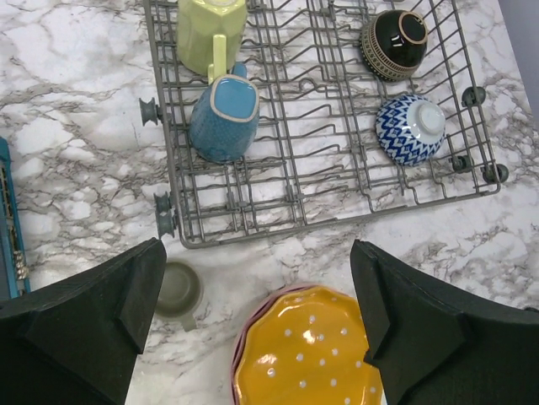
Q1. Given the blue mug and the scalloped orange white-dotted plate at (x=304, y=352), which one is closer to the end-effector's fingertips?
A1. The blue mug

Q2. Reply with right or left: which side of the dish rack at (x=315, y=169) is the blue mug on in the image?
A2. Left

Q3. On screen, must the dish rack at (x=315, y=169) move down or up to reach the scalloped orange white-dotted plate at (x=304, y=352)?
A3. Down

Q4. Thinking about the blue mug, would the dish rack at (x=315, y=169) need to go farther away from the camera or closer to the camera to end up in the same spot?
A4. Closer

